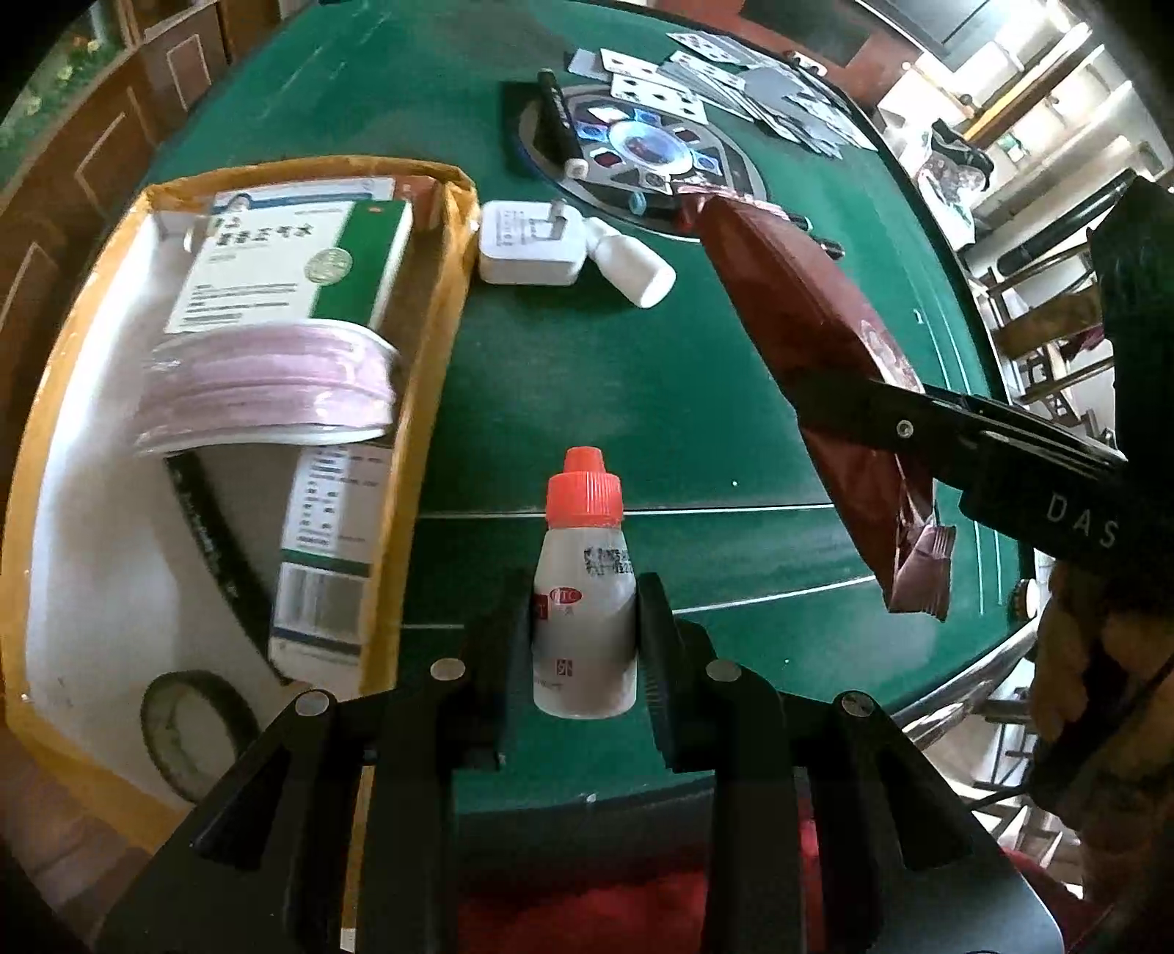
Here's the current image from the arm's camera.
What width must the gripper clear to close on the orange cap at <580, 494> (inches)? around 0.7 inches
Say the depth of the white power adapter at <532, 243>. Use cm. around 18.8 centimetres
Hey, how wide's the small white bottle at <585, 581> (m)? around 0.025 metres
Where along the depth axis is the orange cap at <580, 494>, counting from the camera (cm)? around 11.4 centimetres
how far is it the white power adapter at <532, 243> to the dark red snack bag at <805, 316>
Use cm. around 12.9 centimetres
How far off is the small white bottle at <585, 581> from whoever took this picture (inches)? around 4.1 inches
